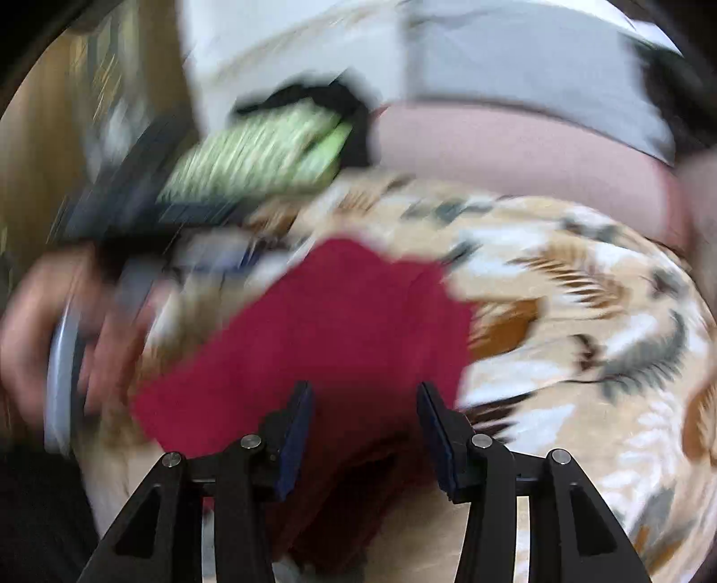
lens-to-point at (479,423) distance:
0.172m.
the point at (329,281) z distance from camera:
0.270m.
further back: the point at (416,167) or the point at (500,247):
The point at (416,167).
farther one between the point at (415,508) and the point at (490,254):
The point at (490,254).
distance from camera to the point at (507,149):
0.376m.
